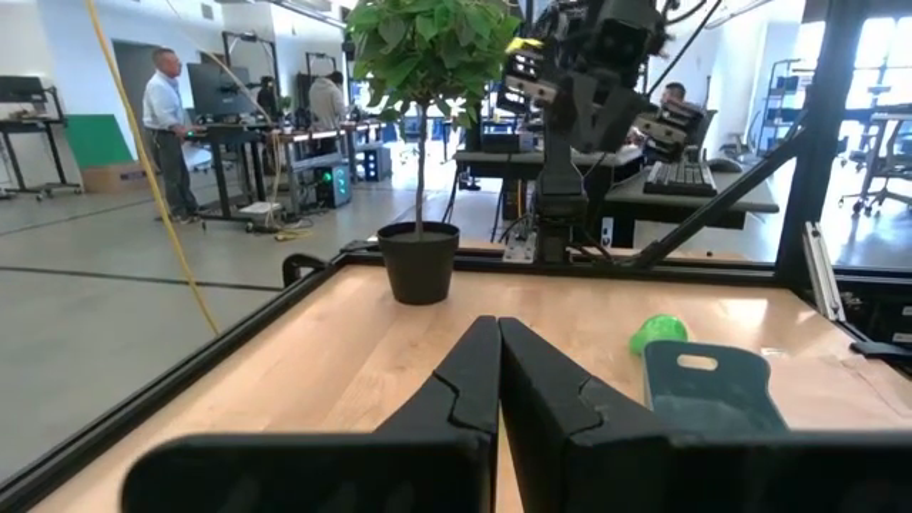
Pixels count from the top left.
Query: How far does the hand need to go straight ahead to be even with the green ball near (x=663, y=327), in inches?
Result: Close to 13.7 inches.
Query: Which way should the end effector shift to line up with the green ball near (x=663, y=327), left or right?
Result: Confirmed: right.
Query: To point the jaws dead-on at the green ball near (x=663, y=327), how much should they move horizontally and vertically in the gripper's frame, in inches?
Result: Move the gripper 8.2 inches to the right and 7.1 inches down.
